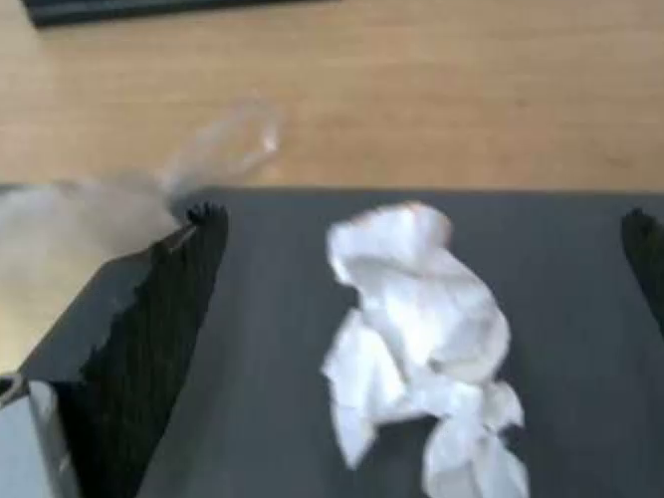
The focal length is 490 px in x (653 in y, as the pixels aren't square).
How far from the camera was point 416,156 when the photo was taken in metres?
0.27

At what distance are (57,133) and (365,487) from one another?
0.825 feet

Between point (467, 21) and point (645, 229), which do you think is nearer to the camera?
point (645, 229)

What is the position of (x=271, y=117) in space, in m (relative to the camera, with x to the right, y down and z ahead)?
(-0.036, -0.060, 0.301)

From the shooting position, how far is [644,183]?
24.4cm

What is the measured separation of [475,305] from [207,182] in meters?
0.16

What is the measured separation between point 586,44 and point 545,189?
0.13 meters

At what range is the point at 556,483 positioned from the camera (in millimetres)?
168

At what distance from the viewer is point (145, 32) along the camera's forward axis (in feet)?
1.21

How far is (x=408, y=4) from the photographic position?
14.42 inches

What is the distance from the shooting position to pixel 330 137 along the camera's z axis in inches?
11.26

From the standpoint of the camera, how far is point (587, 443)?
0.17m

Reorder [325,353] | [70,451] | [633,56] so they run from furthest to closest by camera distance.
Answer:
[633,56] → [325,353] → [70,451]

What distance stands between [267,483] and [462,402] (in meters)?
0.07

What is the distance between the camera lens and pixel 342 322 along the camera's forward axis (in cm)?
21.3

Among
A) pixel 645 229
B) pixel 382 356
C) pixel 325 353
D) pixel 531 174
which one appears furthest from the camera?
pixel 531 174

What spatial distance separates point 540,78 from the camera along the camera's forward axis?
0.991ft

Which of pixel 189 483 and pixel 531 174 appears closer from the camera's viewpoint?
pixel 189 483

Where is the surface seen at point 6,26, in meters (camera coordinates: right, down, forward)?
(-0.247, -0.129, 0.398)

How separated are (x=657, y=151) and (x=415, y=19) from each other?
17.9cm

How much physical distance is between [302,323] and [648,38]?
0.966 feet

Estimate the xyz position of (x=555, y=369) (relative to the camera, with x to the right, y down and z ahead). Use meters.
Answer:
(0.092, 0.037, 0.192)

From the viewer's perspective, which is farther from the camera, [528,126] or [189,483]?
[528,126]
